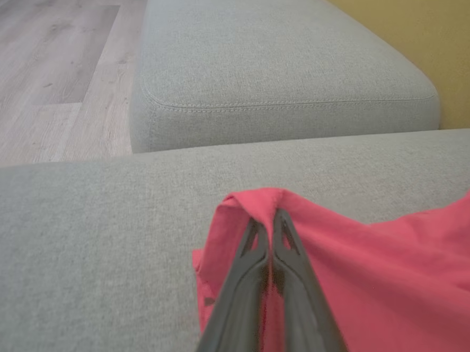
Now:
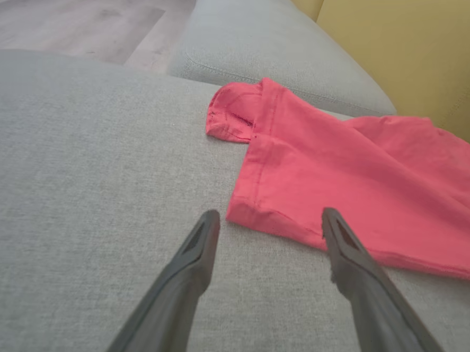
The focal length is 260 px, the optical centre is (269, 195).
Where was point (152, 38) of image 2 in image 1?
[113, 45]
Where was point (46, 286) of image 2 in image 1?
out of view
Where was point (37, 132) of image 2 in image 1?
out of view
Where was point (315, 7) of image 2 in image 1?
out of view
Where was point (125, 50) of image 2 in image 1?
[86, 70]
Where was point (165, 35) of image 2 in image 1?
[126, 37]
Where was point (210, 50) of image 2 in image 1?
[176, 77]
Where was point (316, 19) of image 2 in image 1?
out of view
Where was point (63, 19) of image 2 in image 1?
[10, 52]
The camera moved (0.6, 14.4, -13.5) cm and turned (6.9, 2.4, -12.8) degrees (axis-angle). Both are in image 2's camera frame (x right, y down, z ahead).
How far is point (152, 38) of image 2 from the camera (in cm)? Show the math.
Same point in image 1: (113, 45)
Lens distortion: too large to triangulate
Estimated depth ≈ 140.5 cm
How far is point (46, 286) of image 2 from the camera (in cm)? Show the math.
Same point in image 1: out of view, so can't triangulate
Estimated depth ≈ 12.5 cm
